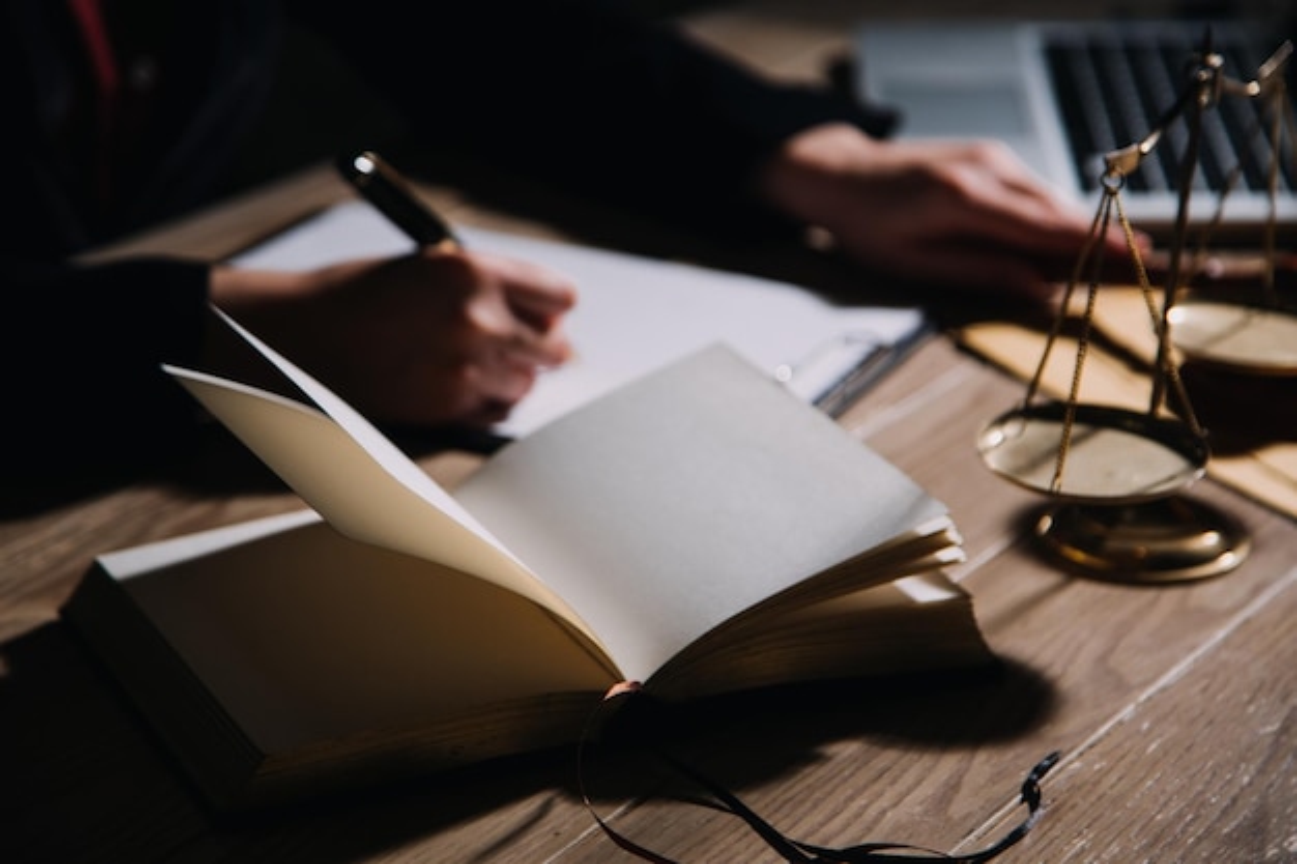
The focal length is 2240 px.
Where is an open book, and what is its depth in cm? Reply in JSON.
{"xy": [519, 581], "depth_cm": 67.1}
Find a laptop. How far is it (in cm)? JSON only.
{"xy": [1092, 104], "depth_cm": 107.9}
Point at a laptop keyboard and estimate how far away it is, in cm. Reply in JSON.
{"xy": [1144, 92], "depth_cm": 109.2}
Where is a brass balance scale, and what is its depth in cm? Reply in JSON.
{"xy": [1161, 440], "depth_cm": 74.7}
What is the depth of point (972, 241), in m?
0.931
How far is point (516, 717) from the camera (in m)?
0.680
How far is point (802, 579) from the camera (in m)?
0.685
